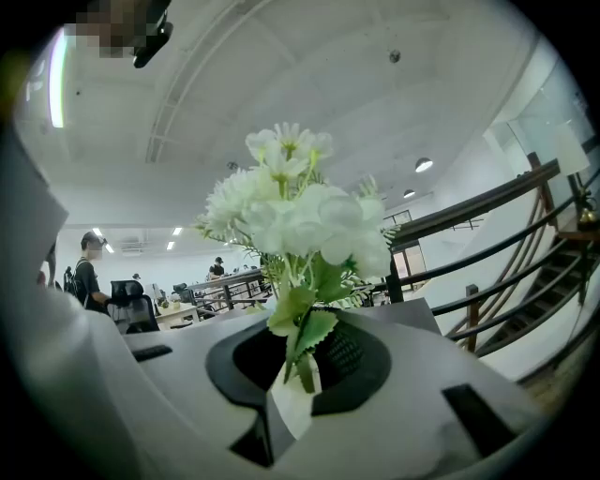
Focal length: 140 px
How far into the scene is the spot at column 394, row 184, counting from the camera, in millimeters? 5497
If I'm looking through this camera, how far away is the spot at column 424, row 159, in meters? 2.648
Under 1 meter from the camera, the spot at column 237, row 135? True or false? False.
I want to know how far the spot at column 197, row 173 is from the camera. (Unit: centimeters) 266.4
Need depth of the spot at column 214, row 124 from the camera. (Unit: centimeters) 193.1
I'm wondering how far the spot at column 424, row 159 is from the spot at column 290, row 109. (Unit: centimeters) 338.3
